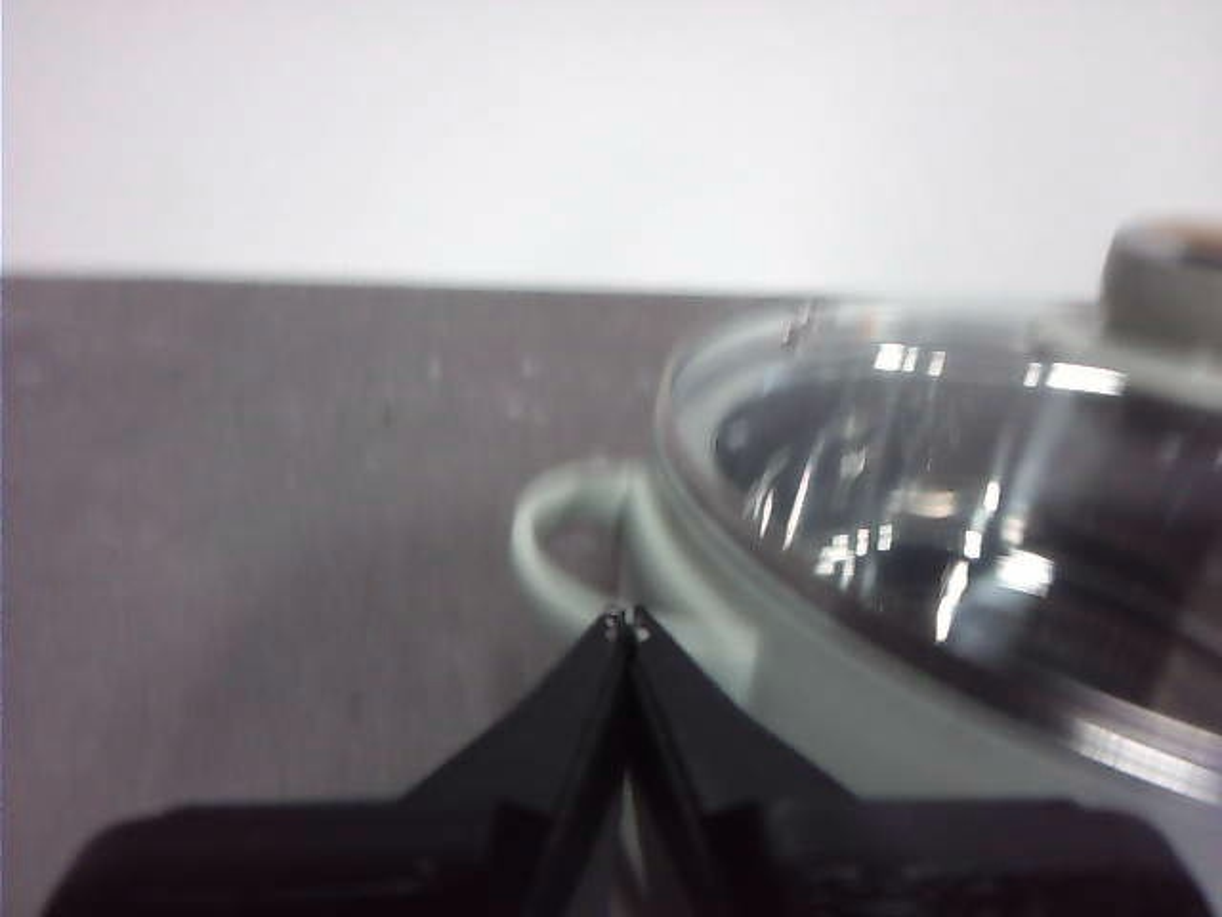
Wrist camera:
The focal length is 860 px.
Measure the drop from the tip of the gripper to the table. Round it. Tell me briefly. The drop is 15cm.
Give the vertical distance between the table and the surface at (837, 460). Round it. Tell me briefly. Its height is 9cm.
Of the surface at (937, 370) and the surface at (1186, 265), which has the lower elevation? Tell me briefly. It's the surface at (937, 370).
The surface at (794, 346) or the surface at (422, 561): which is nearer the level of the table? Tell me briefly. It's the surface at (422, 561).
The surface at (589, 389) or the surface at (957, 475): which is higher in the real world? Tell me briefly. It's the surface at (957, 475).
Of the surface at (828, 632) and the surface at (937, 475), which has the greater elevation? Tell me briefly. It's the surface at (828, 632).
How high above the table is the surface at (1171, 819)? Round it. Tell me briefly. It's 13cm up.
